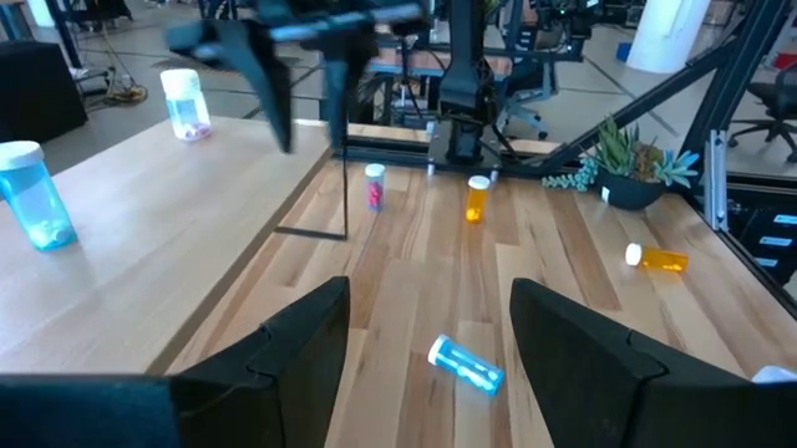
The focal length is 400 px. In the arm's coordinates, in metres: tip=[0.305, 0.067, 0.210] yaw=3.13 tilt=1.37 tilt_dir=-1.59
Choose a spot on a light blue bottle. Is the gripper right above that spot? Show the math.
Light blue bottle: pixel (450, 355)
Spot straight below the gripper: below the picture
Error right in the picture ≈ 0.039 m
Error up in the picture ≈ 0.159 m
Picture right, in the arm's axes = (cos(yaw), sin(yaw)) = (cos(3.13), sin(3.13)) = (-1.000, 0.012)
Picture up, in the arm's axes = (-sin(yaw), cos(yaw)) = (-0.012, -1.000)
Move = error right × picture right + error up × picture up = 0.039 × (-1.000, 0.012) + 0.159 × (-0.012, -1.000) = (-0.041, -0.159) m
Target = tip + move = (0.305, 0.067) + (-0.041, -0.159) = (0.264, -0.092) m
Length of the move = √((-0.041)² + (-0.159)²) = 0.164 m
Lined up (within 0.02 m)? 0.164 ≥ 0.02, so no
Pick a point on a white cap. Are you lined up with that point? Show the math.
White cap: pixel (20, 153)
Spot straight below the gripper: below the picture
Error right in the picture ≈ -0.220 m
Error up in the picture ≈ 0.124 m
Picture right, in the arm's axes = (cos(yaw), sin(yaw)) = (cos(3.13), sin(3.13)) = (-1.000, 0.012)
Picture up, in the arm's axes = (-sin(yaw), cos(yaw)) = (-0.012, -1.000)
Move = error right × picture right + error up × picture up = -0.220 × (-1.000, 0.012) + 0.124 × (-0.012, -1.000) = (0.219, -0.127) m
Target = tip + move = (0.305, 0.067) + (0.219, -0.127) = (0.524, -0.060) m
Length of the move = √(0.219² + (-0.127)²) = 0.253 m
Lined up (within 0.02 m)? 0.253 ≥ 0.02, so no
